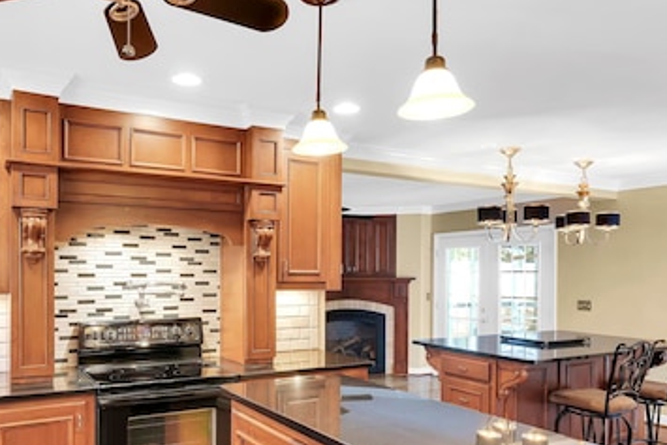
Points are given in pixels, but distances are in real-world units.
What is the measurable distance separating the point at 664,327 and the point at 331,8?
5.22 m

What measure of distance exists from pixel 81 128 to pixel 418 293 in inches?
241

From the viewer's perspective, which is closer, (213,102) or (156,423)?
(156,423)

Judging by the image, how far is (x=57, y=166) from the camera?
2.87 metres

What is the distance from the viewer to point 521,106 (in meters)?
3.59

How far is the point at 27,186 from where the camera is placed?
2.77m

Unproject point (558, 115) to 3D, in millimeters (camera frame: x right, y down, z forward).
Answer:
(1386, -652, 3823)

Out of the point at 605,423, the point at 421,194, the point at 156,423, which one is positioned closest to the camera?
the point at 156,423

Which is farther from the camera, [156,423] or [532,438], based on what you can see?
[156,423]

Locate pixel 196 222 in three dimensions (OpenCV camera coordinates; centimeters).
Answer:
(-85, 0, 341)

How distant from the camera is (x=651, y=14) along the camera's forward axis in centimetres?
244

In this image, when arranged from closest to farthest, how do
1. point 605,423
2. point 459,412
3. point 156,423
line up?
1. point 459,412
2. point 156,423
3. point 605,423

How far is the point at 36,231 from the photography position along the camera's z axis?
9.11ft

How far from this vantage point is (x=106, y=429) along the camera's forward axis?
2599mm

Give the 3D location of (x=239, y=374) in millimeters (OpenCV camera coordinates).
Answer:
(-526, 847, 3056)

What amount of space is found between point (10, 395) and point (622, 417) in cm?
420

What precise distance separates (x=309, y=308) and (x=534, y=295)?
417cm

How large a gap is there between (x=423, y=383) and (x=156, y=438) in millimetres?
5500

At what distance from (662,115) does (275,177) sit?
245 centimetres

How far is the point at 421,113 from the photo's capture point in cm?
171

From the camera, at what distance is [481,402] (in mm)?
4138

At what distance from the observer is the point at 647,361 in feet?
14.1

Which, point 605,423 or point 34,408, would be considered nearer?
point 34,408
